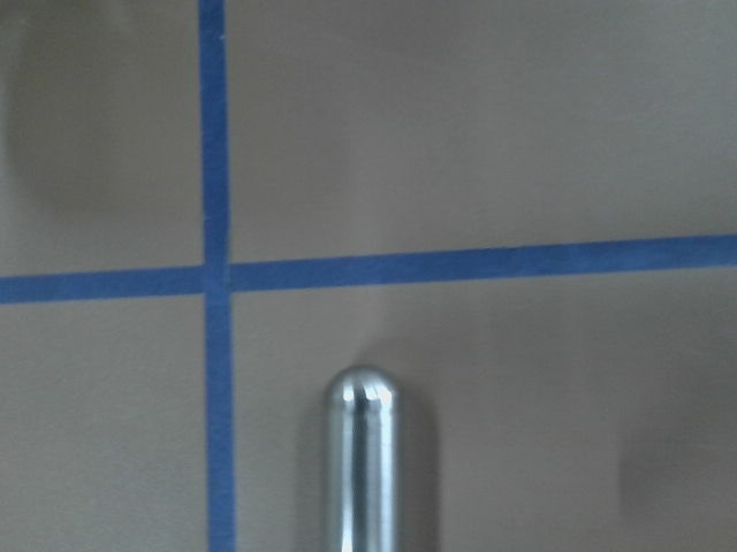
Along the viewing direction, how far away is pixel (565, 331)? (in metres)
0.170

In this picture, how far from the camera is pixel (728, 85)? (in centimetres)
16.6

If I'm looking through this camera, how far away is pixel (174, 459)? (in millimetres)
185

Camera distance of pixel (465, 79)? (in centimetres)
17.6

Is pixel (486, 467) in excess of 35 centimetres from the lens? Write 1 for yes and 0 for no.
0

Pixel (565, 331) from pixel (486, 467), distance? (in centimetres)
5.0

